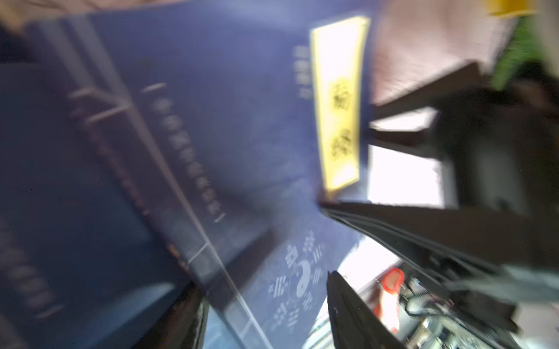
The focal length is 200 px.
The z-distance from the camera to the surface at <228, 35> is 0.060 m.
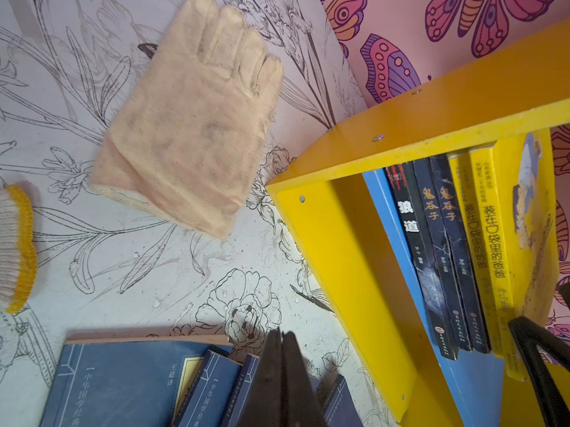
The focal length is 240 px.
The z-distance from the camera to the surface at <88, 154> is 0.189 m.
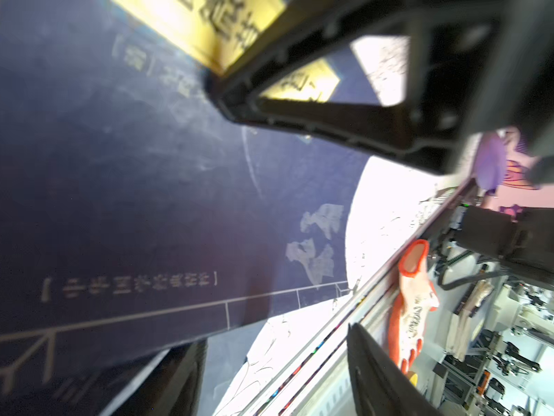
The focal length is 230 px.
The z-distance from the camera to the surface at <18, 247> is 0.061 m.
